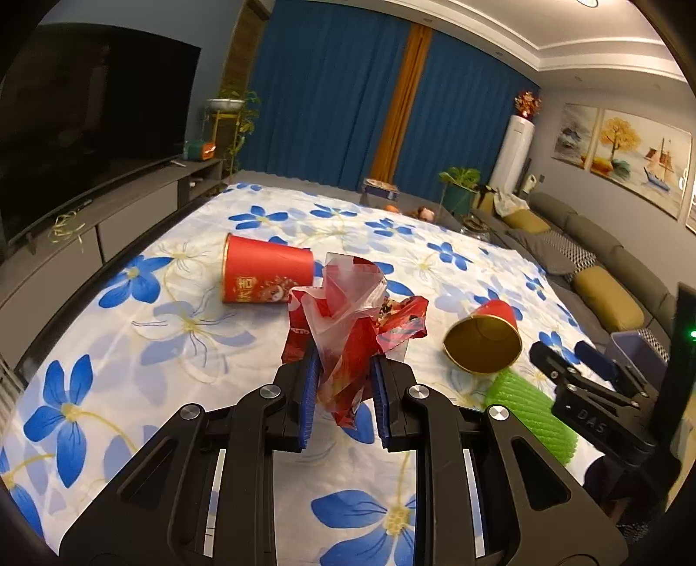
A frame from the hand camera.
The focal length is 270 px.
Is the camera closer to point column 350, row 85 than to point column 405, row 207? (Y/N)
N

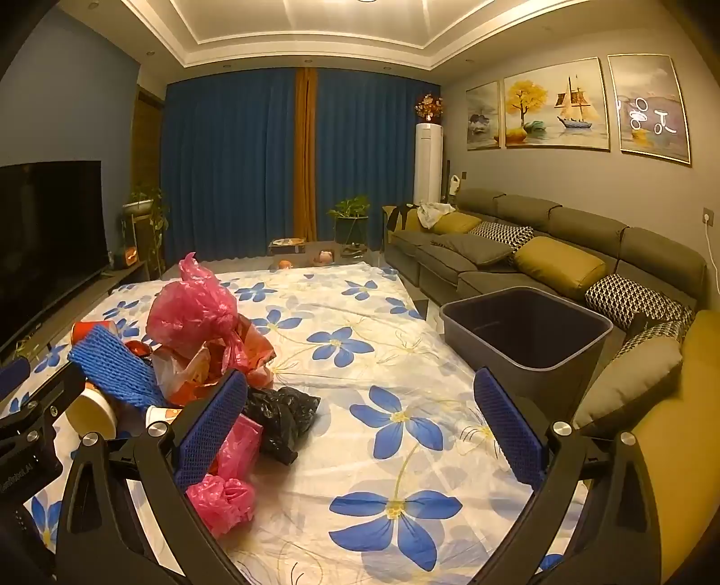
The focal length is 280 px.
Is the camera closer to point column 419, row 193 than to point column 443, row 482? (Y/N)
N

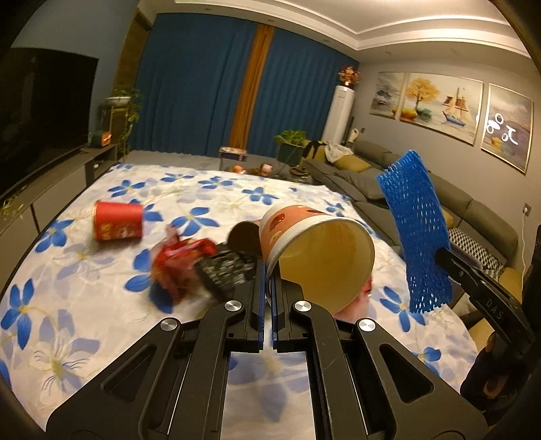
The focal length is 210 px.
Is the camera closer to point column 318, row 53 than to point column 416, row 280? (Y/N)
N

